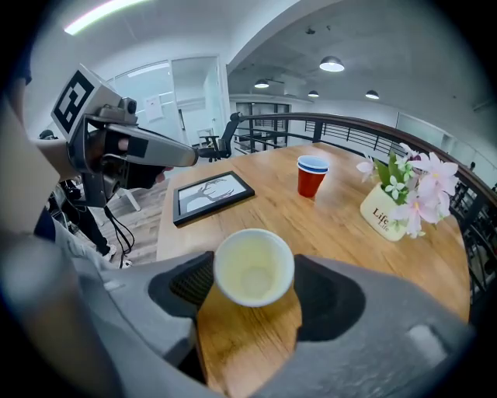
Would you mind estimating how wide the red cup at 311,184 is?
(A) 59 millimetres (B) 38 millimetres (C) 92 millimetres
(A)
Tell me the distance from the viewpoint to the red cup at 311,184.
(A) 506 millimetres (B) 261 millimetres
(B)
